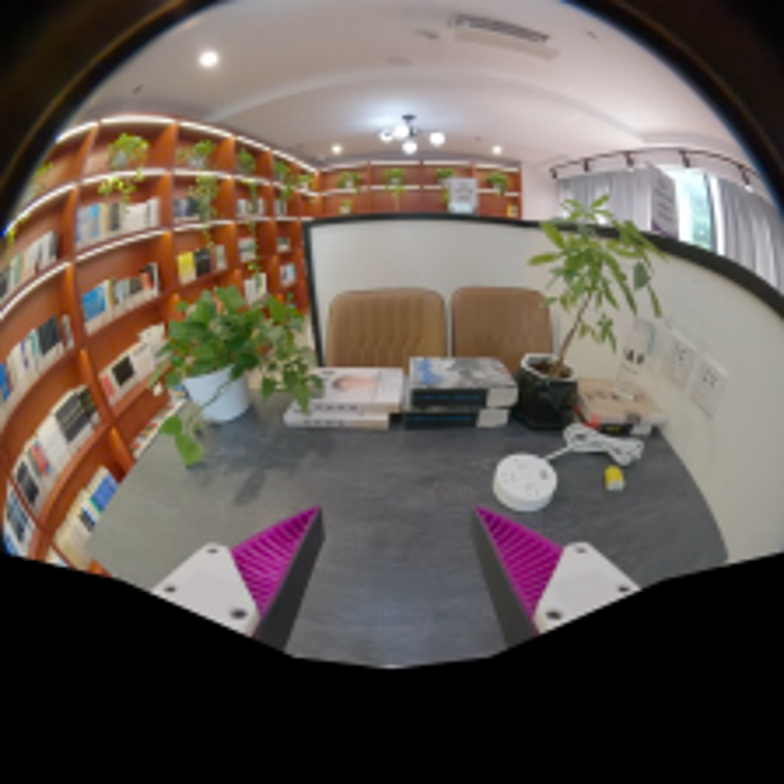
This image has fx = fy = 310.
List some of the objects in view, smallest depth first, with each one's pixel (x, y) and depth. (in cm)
- yellow object: [614, 481], 39.9 cm
- white round power strip: [526, 481], 41.2 cm
- green plant in black pot: [593, 274], 44.5 cm
- green plant in white pot: [222, 337], 51.6 cm
- book: [600, 407], 52.5 cm
- book: [470, 383], 55.8 cm
- book: [435, 414], 56.9 cm
- book: [295, 418], 59.9 cm
- book: [344, 390], 62.4 cm
- brown leather chair: [365, 327], 105.7 cm
- brown leather chair: [505, 323], 106.7 cm
- book: [187, 267], 170.3 cm

